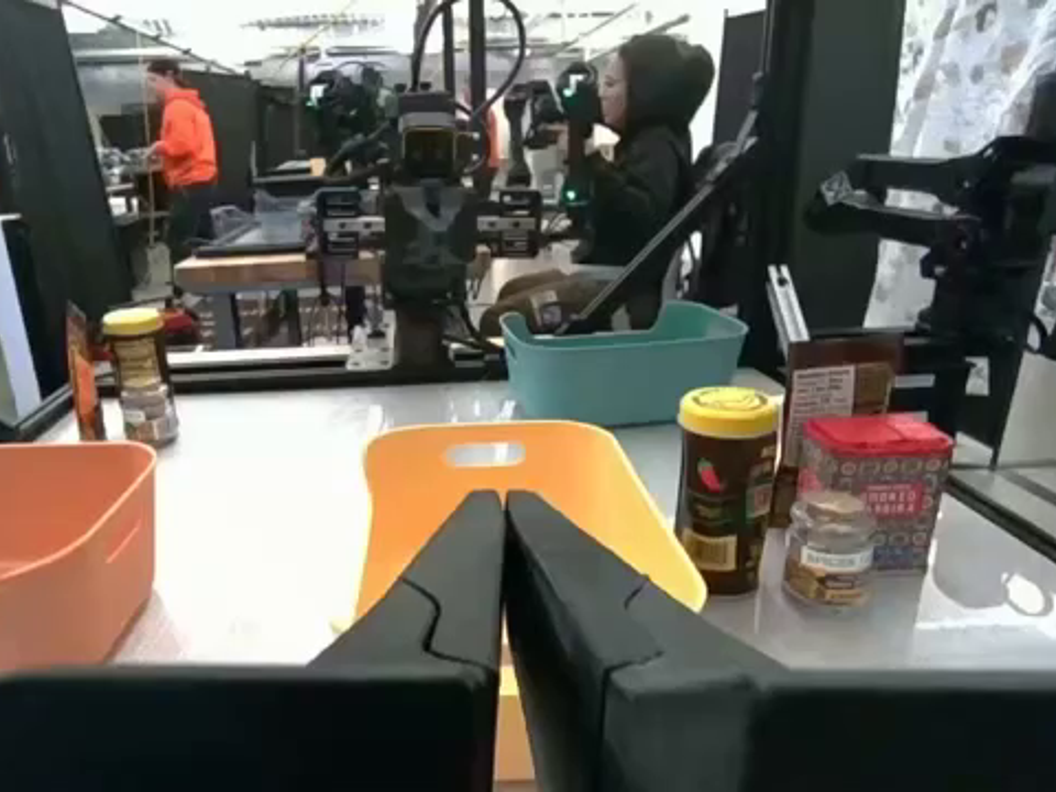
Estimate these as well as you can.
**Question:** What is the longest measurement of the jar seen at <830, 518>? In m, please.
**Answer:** That's around 0.059 m.

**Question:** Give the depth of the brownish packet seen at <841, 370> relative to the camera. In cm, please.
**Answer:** That's 41.9 cm.

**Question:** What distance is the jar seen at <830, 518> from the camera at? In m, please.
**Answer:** Around 0.360 m.

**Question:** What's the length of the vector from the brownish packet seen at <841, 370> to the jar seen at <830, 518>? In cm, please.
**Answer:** Straight line: 10.5 cm.

